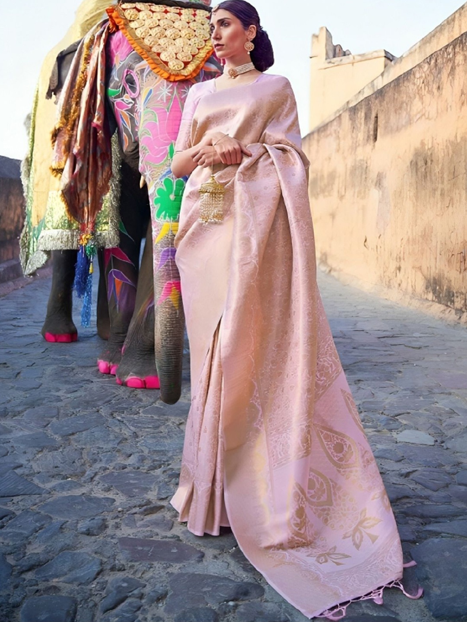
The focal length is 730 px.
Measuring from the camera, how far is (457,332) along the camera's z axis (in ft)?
20.8

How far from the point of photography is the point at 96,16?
4762 mm

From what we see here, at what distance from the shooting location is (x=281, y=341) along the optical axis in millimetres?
2225

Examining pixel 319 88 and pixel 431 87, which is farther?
pixel 319 88

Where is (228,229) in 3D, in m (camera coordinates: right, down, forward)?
(-0.02, -0.25, 2.23)

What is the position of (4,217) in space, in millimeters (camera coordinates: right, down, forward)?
(-3229, -1323, 10336)

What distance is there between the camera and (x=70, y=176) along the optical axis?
4.03m

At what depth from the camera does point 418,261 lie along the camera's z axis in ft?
26.1

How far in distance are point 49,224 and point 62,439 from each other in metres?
1.95

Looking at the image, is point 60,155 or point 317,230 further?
point 317,230

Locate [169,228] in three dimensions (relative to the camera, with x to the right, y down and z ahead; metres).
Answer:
(-0.26, -0.34, 2.99)

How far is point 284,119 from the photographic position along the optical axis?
230 cm

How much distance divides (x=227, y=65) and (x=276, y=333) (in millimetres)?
875

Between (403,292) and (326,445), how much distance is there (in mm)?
6436

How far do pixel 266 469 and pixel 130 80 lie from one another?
224 cm

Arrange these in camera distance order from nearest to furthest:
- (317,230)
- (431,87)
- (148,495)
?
(148,495) → (431,87) → (317,230)

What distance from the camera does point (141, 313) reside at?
13.9ft

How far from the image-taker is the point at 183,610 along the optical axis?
72.1 inches

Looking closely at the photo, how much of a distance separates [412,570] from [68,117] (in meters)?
3.10

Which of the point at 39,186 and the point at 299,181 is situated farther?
the point at 39,186

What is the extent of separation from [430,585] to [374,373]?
8.79ft

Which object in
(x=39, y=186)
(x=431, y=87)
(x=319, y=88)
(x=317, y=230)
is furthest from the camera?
(x=319, y=88)

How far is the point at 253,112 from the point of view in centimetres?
225
